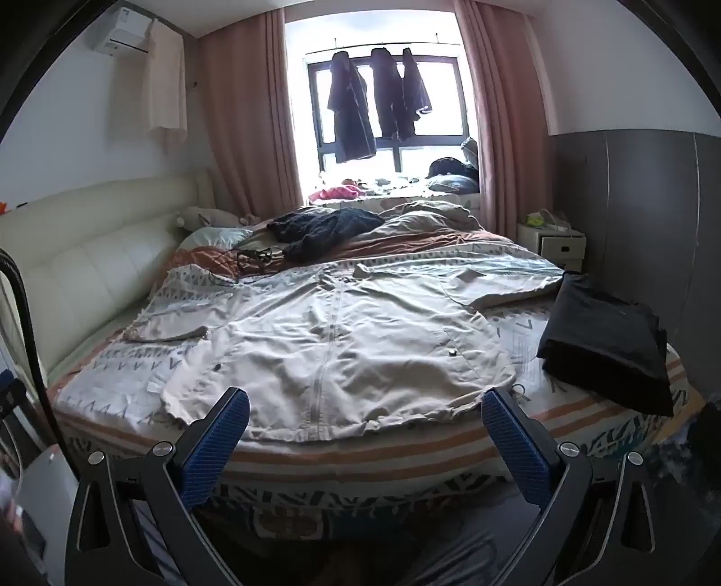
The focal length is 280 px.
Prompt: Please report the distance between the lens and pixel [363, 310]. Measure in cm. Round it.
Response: 70

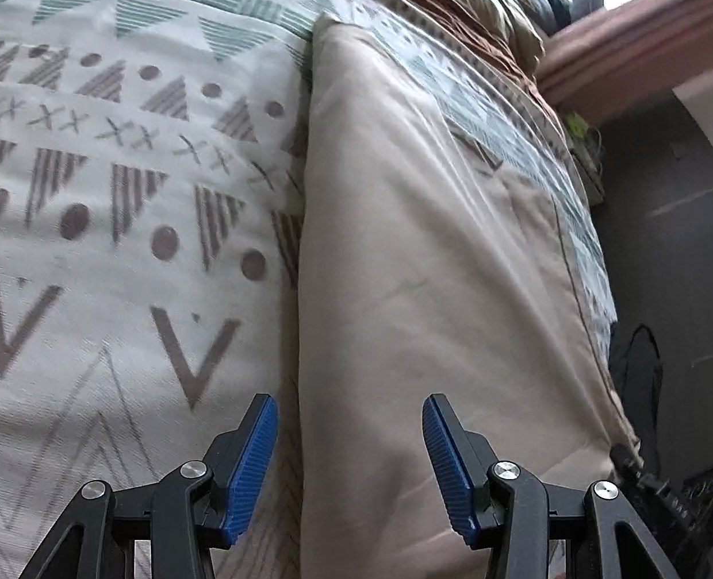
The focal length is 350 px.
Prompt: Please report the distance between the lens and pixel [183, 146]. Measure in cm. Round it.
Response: 17

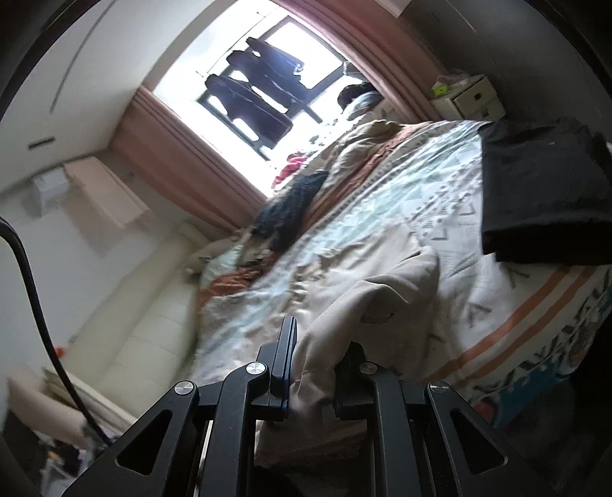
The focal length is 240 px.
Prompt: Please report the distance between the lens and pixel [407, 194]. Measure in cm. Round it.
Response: 63

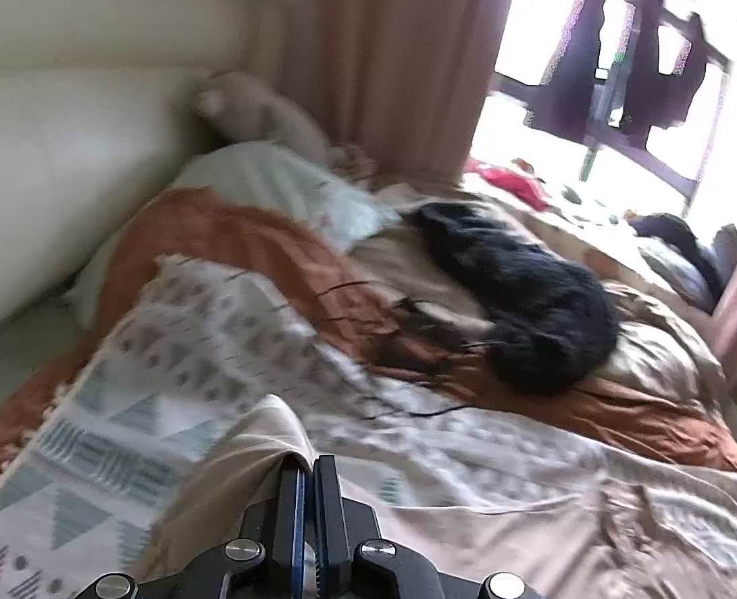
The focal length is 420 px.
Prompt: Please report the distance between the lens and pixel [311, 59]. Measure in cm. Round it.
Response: 119

